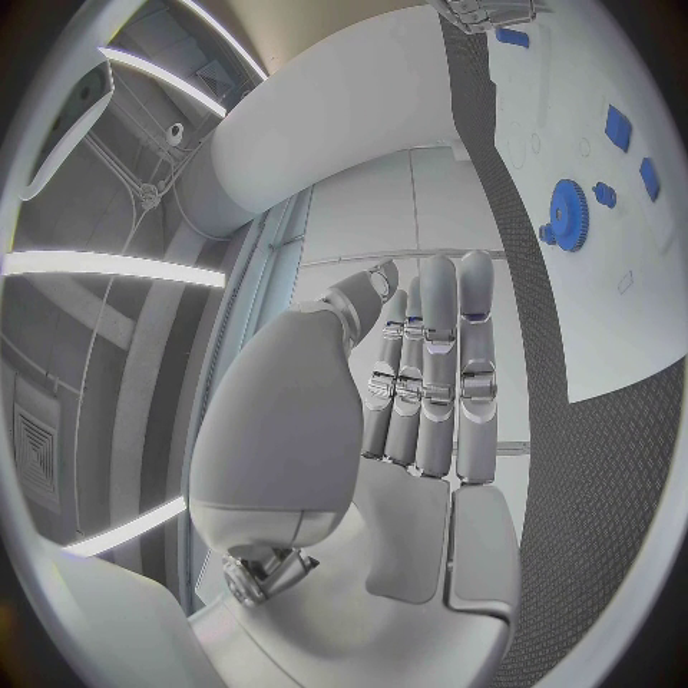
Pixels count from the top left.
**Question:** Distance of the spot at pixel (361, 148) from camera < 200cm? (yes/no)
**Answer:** yes

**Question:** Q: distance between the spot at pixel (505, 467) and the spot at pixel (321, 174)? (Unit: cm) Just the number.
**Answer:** 183

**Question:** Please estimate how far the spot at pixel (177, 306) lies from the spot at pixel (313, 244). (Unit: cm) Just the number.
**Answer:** 117

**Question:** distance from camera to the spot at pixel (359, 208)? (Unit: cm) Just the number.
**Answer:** 132

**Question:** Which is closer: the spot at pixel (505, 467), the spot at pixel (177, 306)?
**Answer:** spot at pixel (505, 467)

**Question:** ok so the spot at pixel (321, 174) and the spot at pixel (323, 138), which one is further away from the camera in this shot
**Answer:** spot at pixel (321, 174)

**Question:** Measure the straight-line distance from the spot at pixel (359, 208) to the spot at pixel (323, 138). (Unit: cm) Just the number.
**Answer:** 49

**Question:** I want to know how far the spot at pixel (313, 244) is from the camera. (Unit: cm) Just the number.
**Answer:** 139

